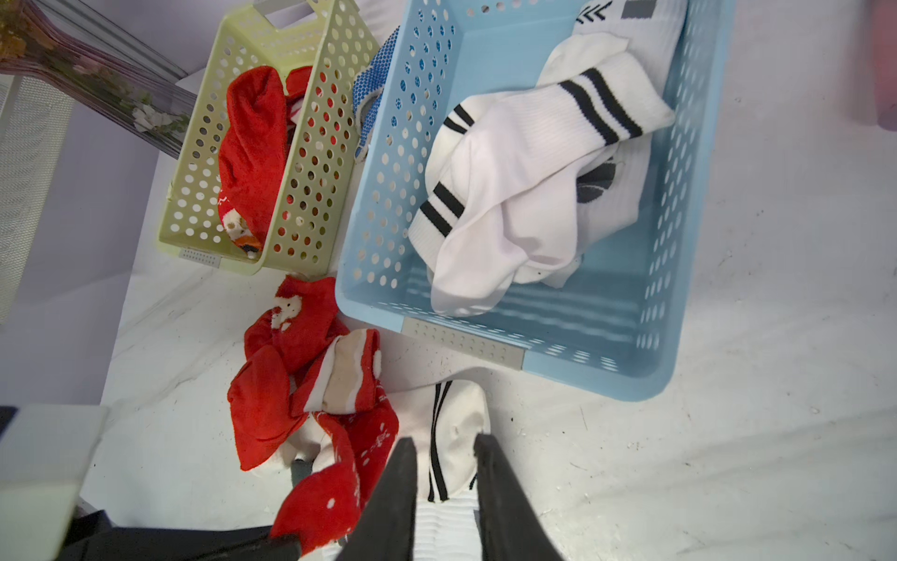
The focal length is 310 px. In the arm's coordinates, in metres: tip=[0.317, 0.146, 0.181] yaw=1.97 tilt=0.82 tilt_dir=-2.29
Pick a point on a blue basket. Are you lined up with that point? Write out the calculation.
Blue basket: pixel (597, 374)
Where the gripper would land if lowered vertically: (535, 399)
Offset right in the picture ≈ 0.044 m
Offset up in the picture ≈ 0.019 m
Picture right, in the arm's axes = (cos(yaw), sin(yaw)) = (cos(1.97), sin(1.97)) = (-0.389, 0.921)
Picture up, in the arm's axes = (-sin(yaw), cos(yaw)) = (-0.921, -0.389)
Move = offset right × picture right + offset up × picture up = 0.044 × (-0.389, 0.921) + 0.019 × (-0.921, -0.389) = (-0.035, 0.033) m
Goal = tip + move = (0.317, 0.146) + (-0.035, 0.033) = (0.282, 0.179) m
Length of the move = √((-0.035)² + 0.033²) = 0.048 m
Lined up (within 0.02 m)? 0.048 ≥ 0.02, so no
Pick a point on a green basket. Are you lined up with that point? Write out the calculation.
Green basket: pixel (330, 145)
Where the gripper would land if lowered vertically: (535, 399)
Offset right in the picture ≈ -0.187 m
Offset up in the picture ≈ 0.229 m
Picture right, in the arm's axes = (cos(yaw), sin(yaw)) = (cos(1.97), sin(1.97)) = (-0.389, 0.921)
Picture up, in the arm's axes = (-sin(yaw), cos(yaw)) = (-0.921, -0.389)
Move = offset right × picture right + offset up × picture up = -0.187 × (-0.389, 0.921) + 0.229 × (-0.921, -0.389) = (-0.138, -0.261) m
Goal = tip + move = (0.317, 0.146) + (-0.138, -0.261) = (0.179, -0.115) m
Length of the move = √((-0.138)² + (-0.261)²) = 0.295 m
Lined up (within 0.02 m)? 0.295 ≥ 0.02, so no
